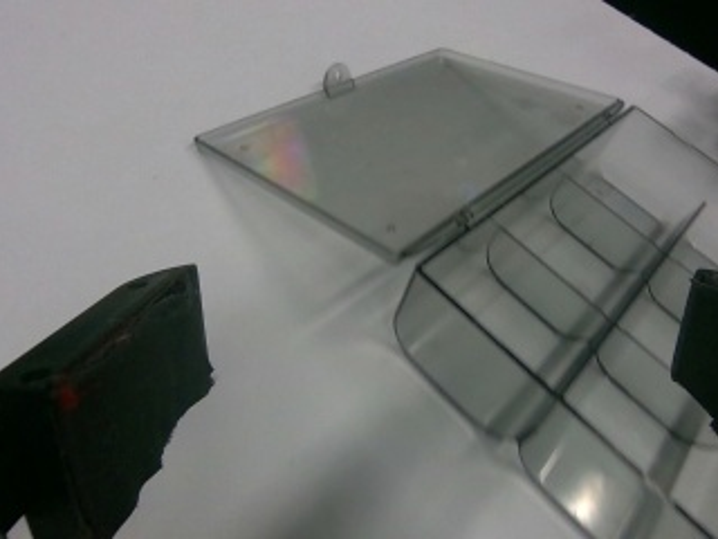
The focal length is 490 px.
The 3D distance between the point at (577, 346) and the box at pixel (593, 337) comes to 11 millimetres.
The distance from the point at (611, 445) to the point at (618, 459) is 5 millimetres.
Between the point at (707, 239) and the box at pixel (593, 337), the one that lies farther from the camera is the point at (707, 239).
Looking through the camera, the point at (618, 459) is about 174 millimetres away.
From the look of it, the point at (577, 346) is 200 millimetres from the camera.
From where the picture was taken, the point at (209, 201) is about 212 millimetres away.
In the real scene, the point at (707, 239) and the point at (209, 201) are separated by 255 millimetres, point to point.
Relative to the camera, the point at (187, 178) sits at a depth of 217 millimetres.
